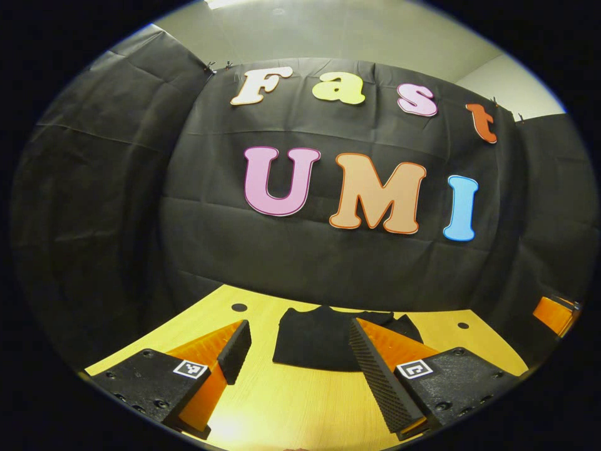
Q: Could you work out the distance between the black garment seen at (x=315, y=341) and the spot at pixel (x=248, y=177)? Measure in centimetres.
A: 68.8
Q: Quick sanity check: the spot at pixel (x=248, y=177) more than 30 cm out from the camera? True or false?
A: true
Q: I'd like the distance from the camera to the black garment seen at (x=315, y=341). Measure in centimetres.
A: 41.6
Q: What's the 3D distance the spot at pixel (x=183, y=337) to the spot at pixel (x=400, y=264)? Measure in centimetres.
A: 73.4
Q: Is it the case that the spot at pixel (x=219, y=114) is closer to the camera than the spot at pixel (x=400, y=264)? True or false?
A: false
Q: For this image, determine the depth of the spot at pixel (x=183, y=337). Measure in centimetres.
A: 35.0
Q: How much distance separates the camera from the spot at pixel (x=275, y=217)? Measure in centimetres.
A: 72.7
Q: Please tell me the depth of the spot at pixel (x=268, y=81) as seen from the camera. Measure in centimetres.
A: 72.7
